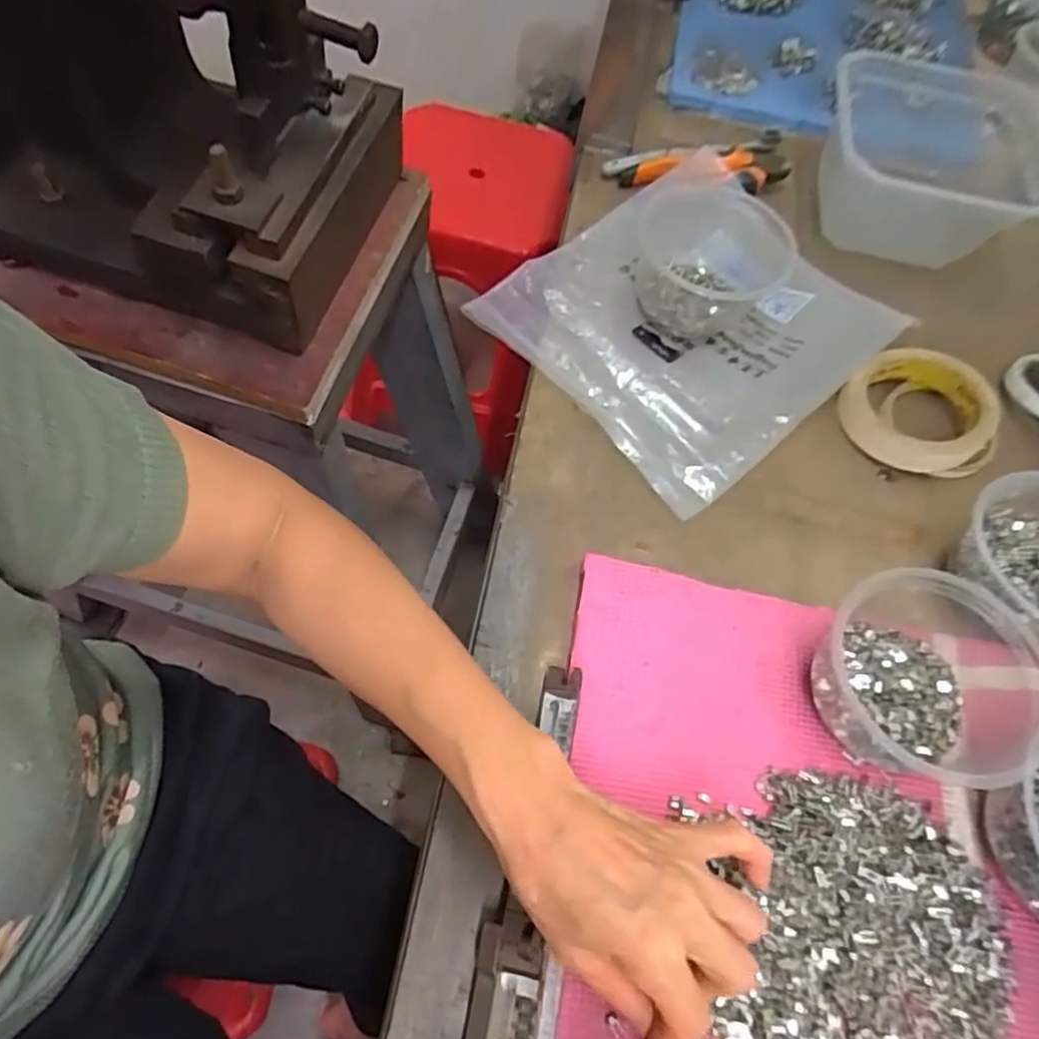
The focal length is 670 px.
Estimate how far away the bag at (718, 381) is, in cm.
51.7
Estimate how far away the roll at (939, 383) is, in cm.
49.2
